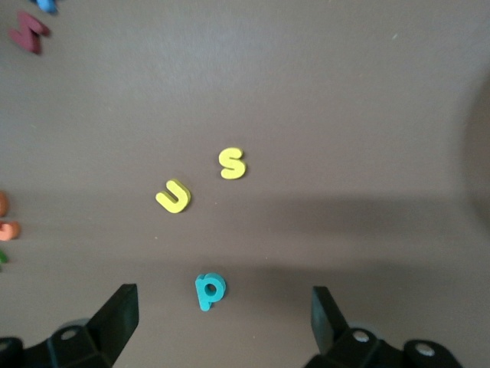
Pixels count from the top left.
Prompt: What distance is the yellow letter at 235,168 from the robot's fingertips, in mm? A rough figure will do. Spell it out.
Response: one hundred three millimetres

